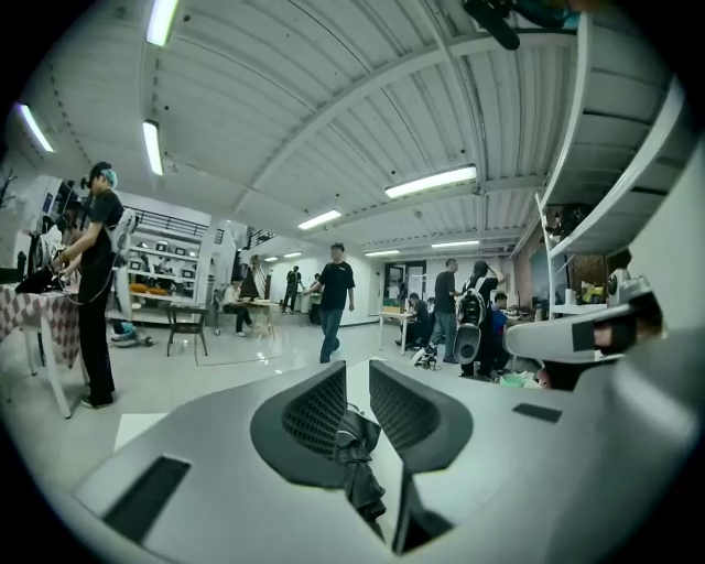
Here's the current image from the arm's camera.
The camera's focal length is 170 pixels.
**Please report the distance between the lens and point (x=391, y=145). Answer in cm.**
173.9 centimetres.

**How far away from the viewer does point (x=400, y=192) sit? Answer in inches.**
83.5 inches.

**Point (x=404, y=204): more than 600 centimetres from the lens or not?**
No.

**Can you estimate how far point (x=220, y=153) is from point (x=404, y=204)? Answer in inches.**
125.9 inches.

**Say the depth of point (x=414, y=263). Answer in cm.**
513.7 centimetres.

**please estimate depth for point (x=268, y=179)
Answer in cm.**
246.8 centimetres.

